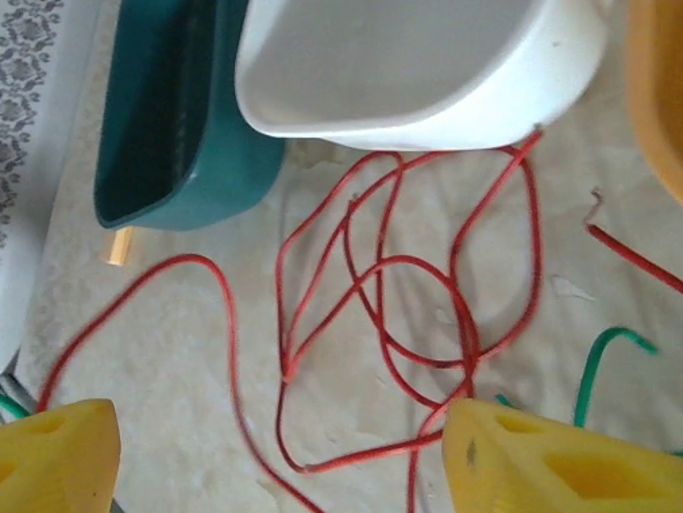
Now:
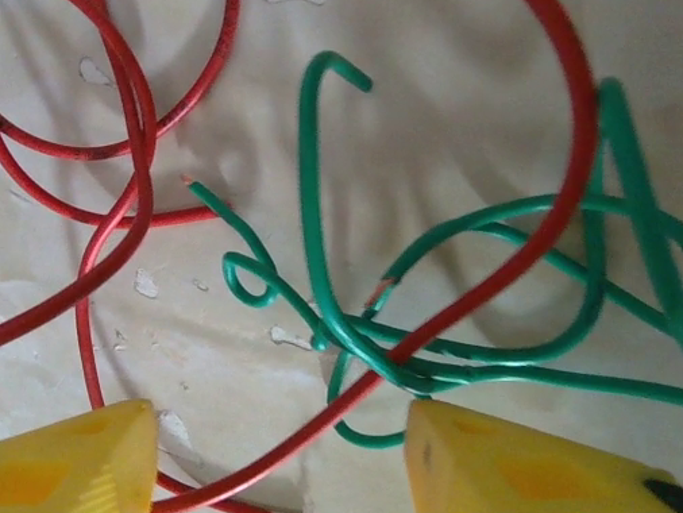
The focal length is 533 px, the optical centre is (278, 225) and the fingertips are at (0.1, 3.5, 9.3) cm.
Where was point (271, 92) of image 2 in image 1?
[556, 346]
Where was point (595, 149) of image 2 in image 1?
out of view
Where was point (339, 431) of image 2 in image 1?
out of view
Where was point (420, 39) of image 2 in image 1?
[660, 331]
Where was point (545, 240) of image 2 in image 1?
out of view
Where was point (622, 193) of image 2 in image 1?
out of view
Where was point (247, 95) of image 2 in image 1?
[539, 345]
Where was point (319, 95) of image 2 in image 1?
[603, 351]
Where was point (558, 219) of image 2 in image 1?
out of view
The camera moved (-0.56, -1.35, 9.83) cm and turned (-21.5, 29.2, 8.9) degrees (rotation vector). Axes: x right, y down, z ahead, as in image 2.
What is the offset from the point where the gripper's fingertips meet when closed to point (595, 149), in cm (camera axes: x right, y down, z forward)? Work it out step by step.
In image 1: out of view, so can't triangulate
Estimated depth ~ 9.2 cm
Right of the camera = (x - centre x) * depth / focal length = (595 - 278) * 9.2 / 533 = 5.5 cm
Down from the camera = (y - centre y) * depth / focal length = (149 - 225) * 9.2 / 533 = -1.3 cm
Offset = (right, down, depth) - fingertips = (5.5, -1.3, 9.2) - (0.1, 3.5, 9.3) = (5.4, -4.8, -0.1) cm
Is that point where the fingertips would close? no
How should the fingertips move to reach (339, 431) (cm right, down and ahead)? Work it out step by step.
In image 1: out of view, so can't triangulate
Estimated depth ~ 12.3 cm
Right of the camera = (x - centre x) * depth / focal length = (339 - 278) * 12.3 / 533 = 1.4 cm
Down from the camera = (y - centre y) * depth / focal length = (431 - 225) * 12.3 / 533 = 4.8 cm
Offset = (right, down, depth) - fingertips = (1.4, 4.8, 12.3) - (0.1, 3.5, 9.3) = (1.3, 1.3, 3.0) cm
Is that point where the fingertips would close? no
